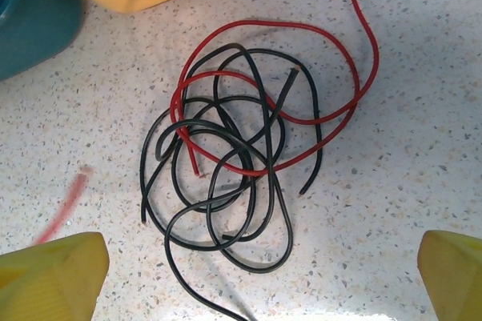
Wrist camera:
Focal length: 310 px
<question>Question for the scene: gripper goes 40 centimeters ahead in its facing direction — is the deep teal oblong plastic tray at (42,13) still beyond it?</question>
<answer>No</answer>
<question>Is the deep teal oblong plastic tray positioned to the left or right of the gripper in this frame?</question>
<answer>left</answer>
